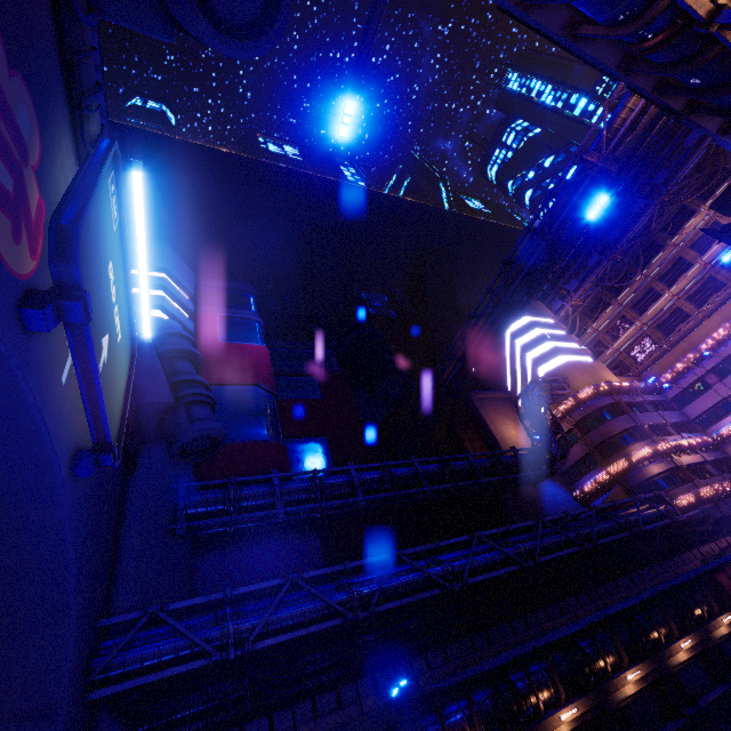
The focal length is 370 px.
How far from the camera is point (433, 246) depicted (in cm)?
7956

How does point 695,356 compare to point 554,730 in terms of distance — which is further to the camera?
point 695,356

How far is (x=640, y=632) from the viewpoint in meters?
20.6

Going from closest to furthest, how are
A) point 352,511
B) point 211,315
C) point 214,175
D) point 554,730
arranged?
point 554,730
point 352,511
point 211,315
point 214,175

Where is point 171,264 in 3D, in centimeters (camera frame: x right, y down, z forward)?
(-1686, -880, 3183)

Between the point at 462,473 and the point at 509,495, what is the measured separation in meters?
11.8

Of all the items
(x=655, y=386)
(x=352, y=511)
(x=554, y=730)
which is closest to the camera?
(x=554, y=730)

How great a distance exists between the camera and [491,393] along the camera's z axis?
155 feet

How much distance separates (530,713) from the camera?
53.7 ft

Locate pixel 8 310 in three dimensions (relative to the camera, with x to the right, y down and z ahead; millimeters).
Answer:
(-5596, -869, 5730)

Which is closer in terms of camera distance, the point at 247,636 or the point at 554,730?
the point at 247,636

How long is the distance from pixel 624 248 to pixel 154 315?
57.0 m

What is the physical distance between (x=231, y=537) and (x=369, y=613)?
31.0 ft

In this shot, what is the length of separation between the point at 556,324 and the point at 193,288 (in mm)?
45103

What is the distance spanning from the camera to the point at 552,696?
17.0 meters

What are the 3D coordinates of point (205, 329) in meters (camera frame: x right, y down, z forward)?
(-13.91, -3.12, 31.67)

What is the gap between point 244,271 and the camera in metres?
70.6

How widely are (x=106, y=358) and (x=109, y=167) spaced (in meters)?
4.85

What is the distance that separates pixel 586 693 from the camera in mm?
17359

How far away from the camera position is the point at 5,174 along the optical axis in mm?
5508

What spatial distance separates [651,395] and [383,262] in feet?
175

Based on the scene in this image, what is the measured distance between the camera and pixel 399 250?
255 ft

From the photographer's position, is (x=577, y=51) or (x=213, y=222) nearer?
(x=577, y=51)
